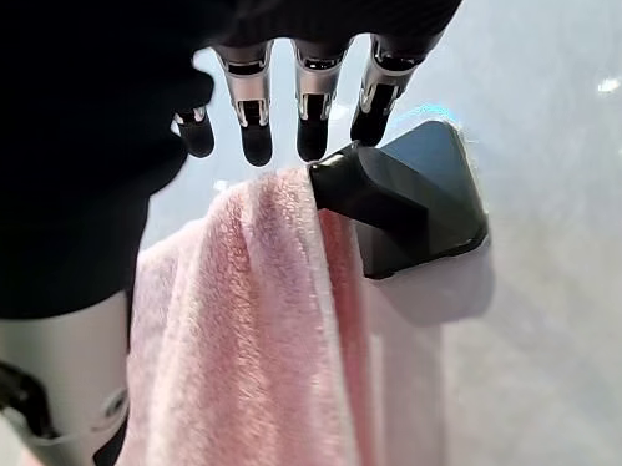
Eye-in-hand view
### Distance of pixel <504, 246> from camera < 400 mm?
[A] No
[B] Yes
[B] Yes

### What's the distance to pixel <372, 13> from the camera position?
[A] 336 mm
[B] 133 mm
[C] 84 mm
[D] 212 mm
[C] 84 mm

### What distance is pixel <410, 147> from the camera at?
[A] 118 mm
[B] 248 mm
[B] 248 mm

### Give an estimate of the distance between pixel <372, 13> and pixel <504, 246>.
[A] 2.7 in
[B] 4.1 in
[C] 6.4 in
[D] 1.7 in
[C] 6.4 in

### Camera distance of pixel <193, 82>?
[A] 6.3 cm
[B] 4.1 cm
[A] 6.3 cm

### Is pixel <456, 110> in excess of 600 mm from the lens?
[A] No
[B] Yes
[A] No

